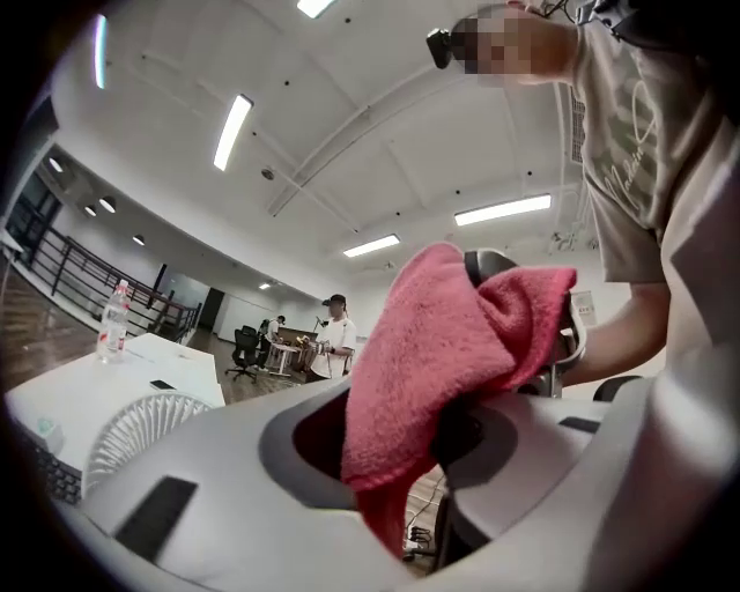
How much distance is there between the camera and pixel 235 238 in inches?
100.19

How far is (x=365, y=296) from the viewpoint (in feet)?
14.479

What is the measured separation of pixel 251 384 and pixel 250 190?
363.4cm

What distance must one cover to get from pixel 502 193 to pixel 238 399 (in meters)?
4.594

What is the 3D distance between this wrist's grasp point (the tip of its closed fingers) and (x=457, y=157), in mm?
2587

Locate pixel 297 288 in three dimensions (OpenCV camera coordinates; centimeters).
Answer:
(-189.3, 0.8, 356.4)

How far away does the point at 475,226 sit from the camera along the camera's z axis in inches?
101.28

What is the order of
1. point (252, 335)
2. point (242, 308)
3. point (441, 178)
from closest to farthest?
point (441, 178), point (252, 335), point (242, 308)

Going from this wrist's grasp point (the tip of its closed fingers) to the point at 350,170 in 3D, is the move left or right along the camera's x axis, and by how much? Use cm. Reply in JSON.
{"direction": "left", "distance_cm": 50.6}

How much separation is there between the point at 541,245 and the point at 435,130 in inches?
97.43

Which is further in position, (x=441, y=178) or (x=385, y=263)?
(x=385, y=263)

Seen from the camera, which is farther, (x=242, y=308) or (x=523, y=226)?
(x=242, y=308)

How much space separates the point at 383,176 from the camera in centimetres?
229.4

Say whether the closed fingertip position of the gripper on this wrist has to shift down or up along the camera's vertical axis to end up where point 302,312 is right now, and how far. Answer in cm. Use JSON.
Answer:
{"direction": "down", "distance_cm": 70.5}

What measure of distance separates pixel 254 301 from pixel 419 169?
17.199 ft

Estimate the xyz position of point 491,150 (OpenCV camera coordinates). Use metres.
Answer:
(1.320, -1.691, 1.593)

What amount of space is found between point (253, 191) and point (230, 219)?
72.6 cm

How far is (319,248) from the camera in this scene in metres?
4.050

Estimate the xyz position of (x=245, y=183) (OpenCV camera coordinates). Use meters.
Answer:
(-2.647, -2.006, 2.491)

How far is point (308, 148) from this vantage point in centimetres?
200.5

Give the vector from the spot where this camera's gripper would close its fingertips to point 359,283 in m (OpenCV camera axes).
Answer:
(-0.703, -0.172, 4.630)

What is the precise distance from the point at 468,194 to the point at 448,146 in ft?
2.625

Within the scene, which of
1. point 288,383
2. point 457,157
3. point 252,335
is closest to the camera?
point 457,157

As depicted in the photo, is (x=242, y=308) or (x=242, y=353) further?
(x=242, y=308)

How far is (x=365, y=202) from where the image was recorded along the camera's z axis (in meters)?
2.807

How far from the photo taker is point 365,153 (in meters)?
1.876

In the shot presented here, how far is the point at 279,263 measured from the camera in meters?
3.252
